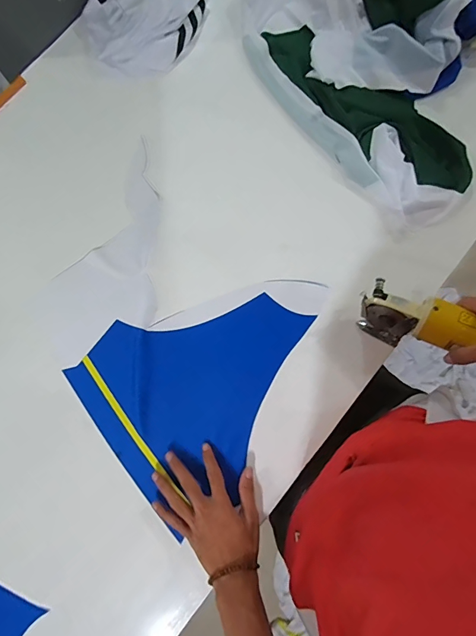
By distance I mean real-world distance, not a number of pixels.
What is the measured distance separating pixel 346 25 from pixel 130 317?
0.621 meters

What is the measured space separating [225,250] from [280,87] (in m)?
0.300

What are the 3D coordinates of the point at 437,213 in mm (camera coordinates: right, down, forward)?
(313, -165, 623)

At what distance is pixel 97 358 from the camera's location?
591 millimetres

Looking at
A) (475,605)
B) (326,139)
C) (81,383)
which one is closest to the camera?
(475,605)

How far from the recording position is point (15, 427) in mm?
695

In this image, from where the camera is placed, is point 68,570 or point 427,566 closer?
point 427,566

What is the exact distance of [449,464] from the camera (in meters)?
0.333

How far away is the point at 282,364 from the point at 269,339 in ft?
0.143

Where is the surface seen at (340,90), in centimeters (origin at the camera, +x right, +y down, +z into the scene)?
(17.5, -38.7, 66.4)

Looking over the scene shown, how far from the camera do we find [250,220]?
0.654m

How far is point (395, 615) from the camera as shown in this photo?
260 mm

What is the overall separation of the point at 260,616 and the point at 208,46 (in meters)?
0.853

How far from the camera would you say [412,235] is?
623mm

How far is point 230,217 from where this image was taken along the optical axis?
65.6cm

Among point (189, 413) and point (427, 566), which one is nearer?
point (427, 566)

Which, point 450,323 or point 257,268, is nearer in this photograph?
point 450,323

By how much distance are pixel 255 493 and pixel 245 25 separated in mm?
769

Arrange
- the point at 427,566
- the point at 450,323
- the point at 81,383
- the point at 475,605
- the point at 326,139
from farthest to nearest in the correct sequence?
the point at 326,139 → the point at 81,383 → the point at 450,323 → the point at 427,566 → the point at 475,605

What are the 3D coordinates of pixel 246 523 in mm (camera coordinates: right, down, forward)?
(11, 268, 520)

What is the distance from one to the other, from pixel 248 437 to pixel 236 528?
0.394ft

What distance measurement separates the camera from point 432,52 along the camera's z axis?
2.088 feet

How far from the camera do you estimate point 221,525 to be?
51.2 cm
